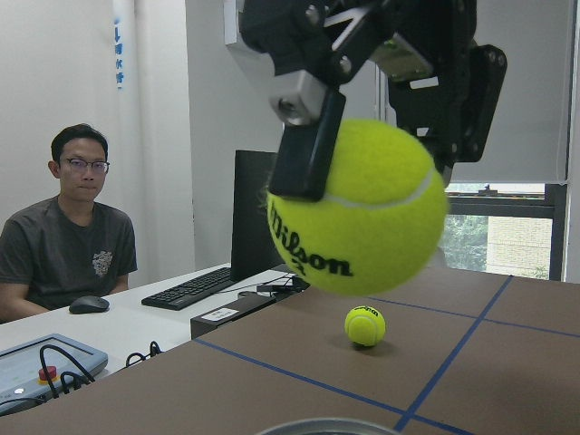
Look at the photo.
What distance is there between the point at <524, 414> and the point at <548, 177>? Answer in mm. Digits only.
1988
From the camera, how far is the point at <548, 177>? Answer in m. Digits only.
2.149
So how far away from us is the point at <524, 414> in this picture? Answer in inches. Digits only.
20.3
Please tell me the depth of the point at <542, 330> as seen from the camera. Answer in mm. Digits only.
774
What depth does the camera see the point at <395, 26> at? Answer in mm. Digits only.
204
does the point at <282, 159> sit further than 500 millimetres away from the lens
Nope.
